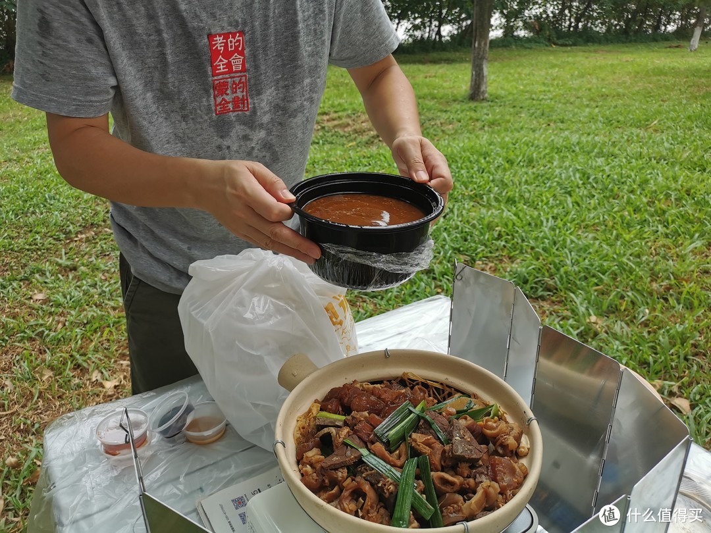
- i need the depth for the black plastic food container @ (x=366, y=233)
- Roughly 89.8 cm.
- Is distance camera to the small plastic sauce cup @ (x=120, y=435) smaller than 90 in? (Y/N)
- Y
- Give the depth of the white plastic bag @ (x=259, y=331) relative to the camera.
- I'd say 107.5 cm.
